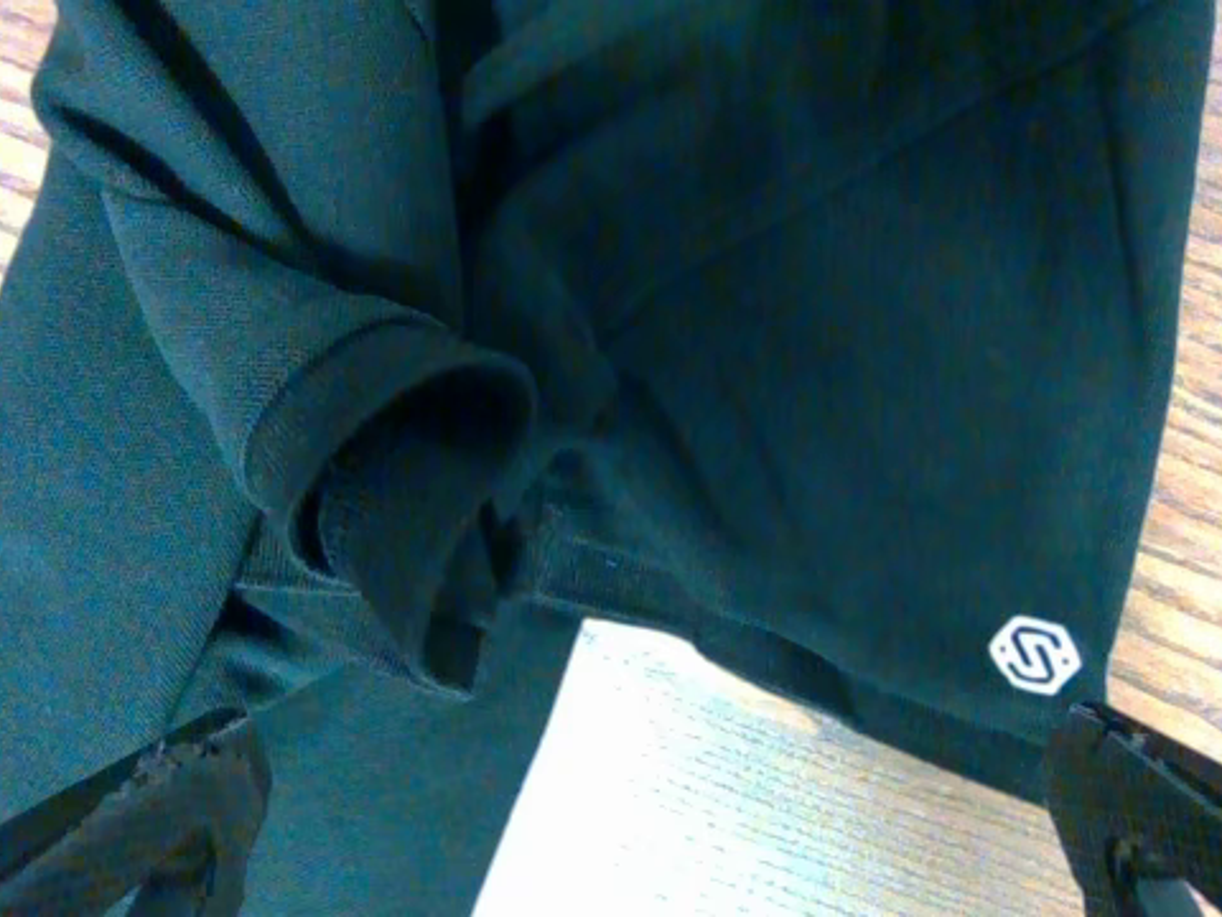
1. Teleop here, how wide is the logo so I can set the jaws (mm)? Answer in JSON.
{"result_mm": 19}
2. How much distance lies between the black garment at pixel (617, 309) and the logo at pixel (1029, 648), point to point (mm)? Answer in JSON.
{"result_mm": 121}
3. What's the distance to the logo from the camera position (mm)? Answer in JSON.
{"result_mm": 189}
